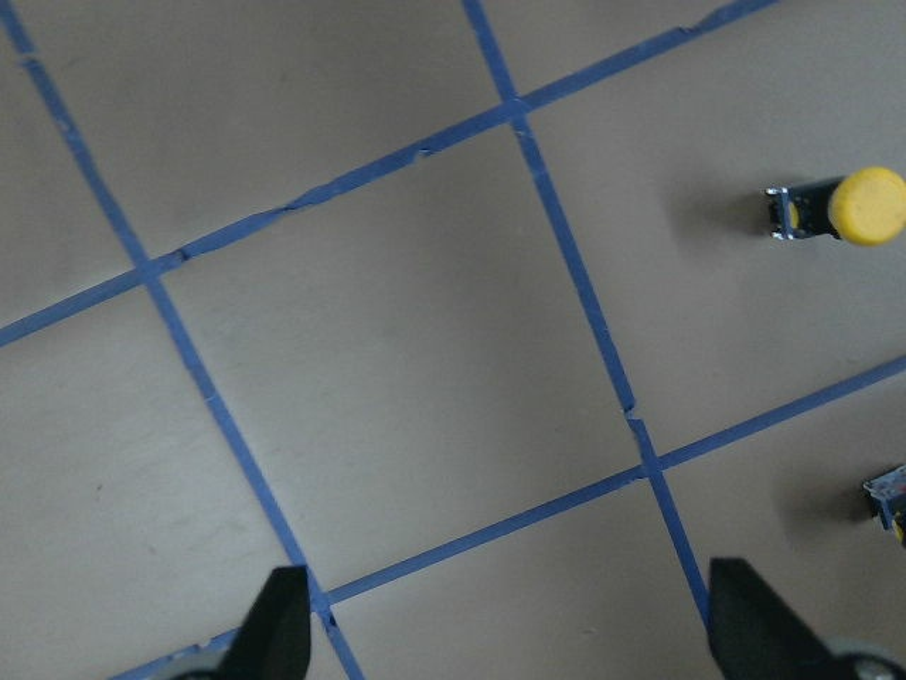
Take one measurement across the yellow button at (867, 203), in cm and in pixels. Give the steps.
Real span: about 4.0 cm
Endpoints: (867, 167), (867, 244)
Apparent span = 244 - 167 = 77 px
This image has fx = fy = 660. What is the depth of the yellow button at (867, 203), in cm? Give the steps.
Depth = focal length * real span / apparent span = 660 * 4.0 / 77 = 34.3 cm
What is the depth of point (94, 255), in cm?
40.8
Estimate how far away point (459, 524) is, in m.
0.455
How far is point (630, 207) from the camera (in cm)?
41.4
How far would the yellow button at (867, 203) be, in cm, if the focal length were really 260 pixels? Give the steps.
Depth = focal length * real span / apparent span = 260 * 4.0 / 77 = 13.5 cm
